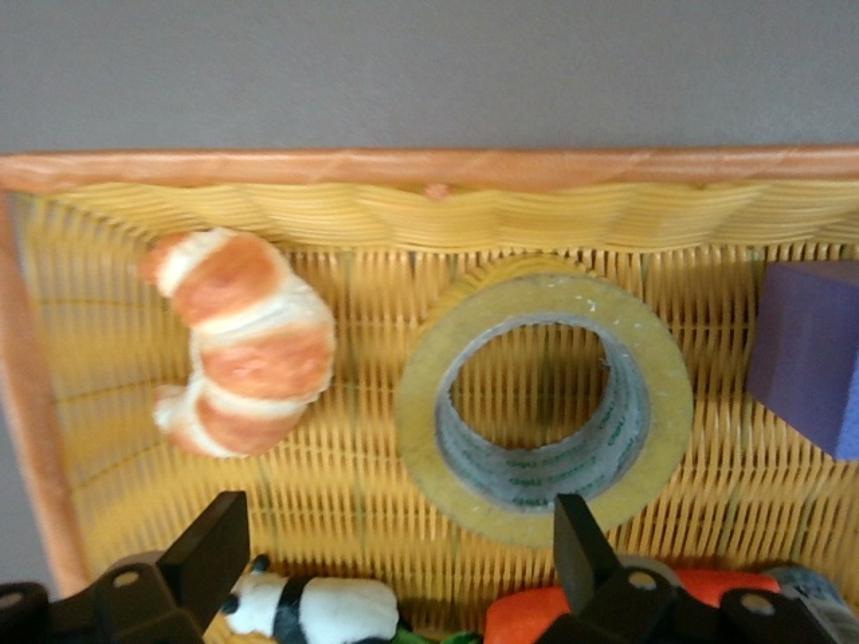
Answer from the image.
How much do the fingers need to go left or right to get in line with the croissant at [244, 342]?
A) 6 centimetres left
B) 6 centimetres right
A
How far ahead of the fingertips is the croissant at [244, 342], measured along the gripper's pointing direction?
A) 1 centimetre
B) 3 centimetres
B
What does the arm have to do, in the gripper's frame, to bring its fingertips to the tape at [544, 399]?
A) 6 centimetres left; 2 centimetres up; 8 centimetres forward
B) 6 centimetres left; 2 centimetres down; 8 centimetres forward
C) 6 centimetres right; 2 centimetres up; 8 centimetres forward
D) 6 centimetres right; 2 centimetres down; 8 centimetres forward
C
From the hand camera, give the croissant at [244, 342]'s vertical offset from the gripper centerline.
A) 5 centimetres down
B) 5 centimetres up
B
